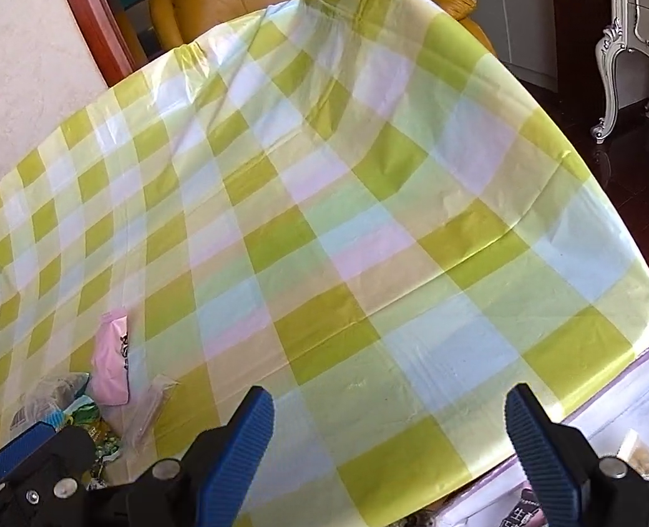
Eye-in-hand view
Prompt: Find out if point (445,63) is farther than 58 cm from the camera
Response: no

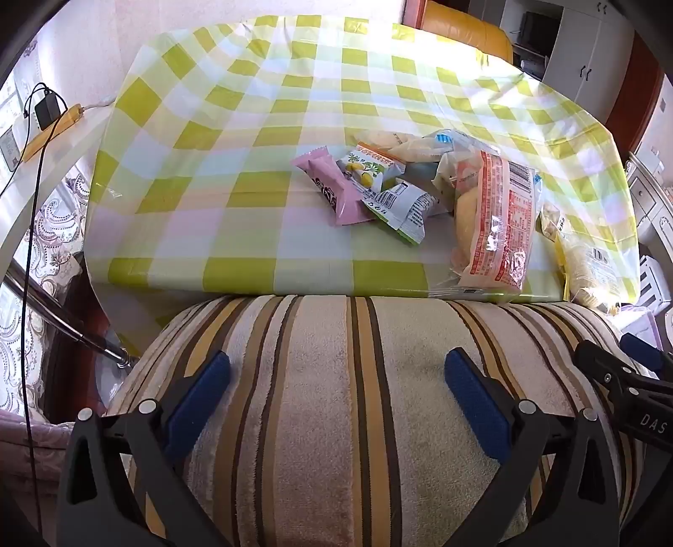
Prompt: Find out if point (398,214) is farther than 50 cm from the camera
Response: no

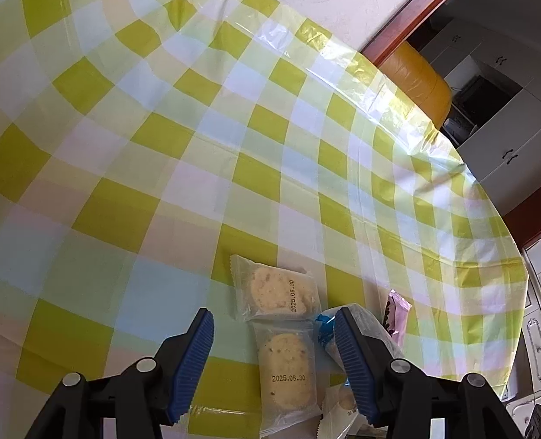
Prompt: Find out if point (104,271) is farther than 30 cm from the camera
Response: no

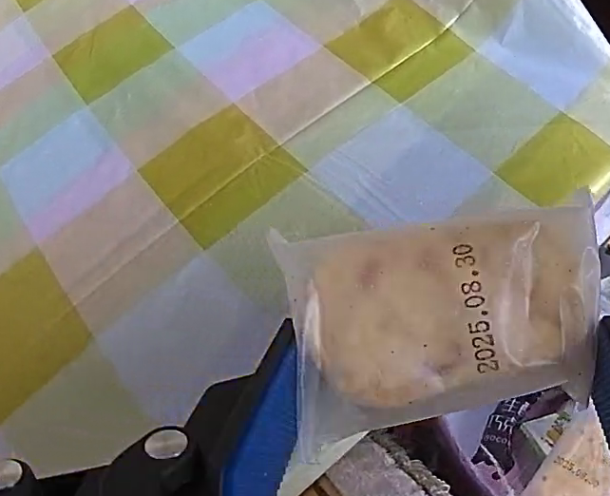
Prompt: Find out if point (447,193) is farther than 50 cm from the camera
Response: no

